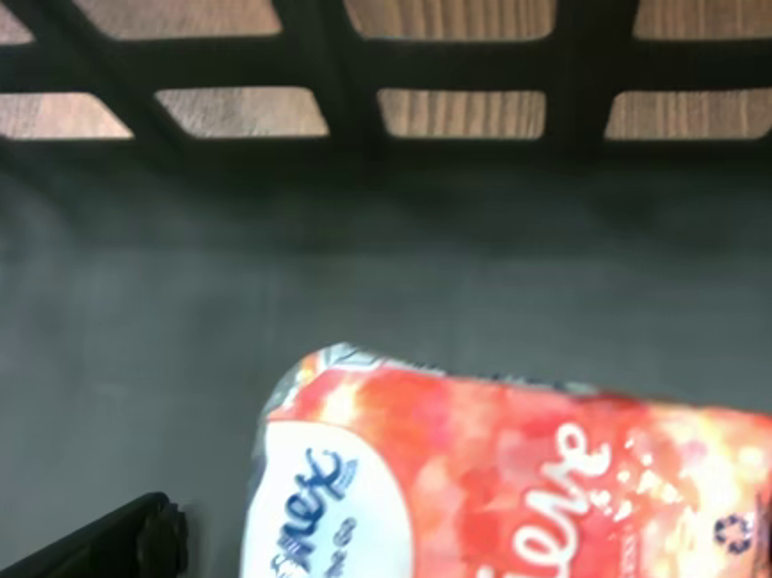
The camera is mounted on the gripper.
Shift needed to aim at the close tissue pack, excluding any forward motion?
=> 6 millimeters to the right; 16 millimeters up
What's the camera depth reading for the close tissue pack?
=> 75 millimeters
